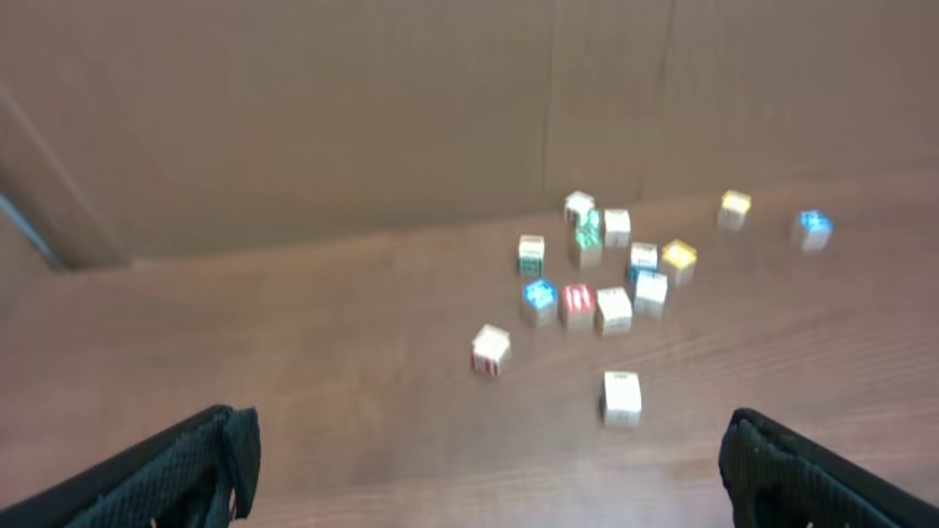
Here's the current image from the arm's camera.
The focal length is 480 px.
Teleop here, how wide is the wooden cube at (490, 343) so I can set the jaws?
A: 0.8 in
B: 1.5 in
Answer:
B
Looking at the picture, what's the actual width of the whitish cube at (621, 382)?
Answer:
1.3 in.
How long is the whitish cube at (621, 382) please?
A: 3.7 in
B: 1.8 in
Answer:
B
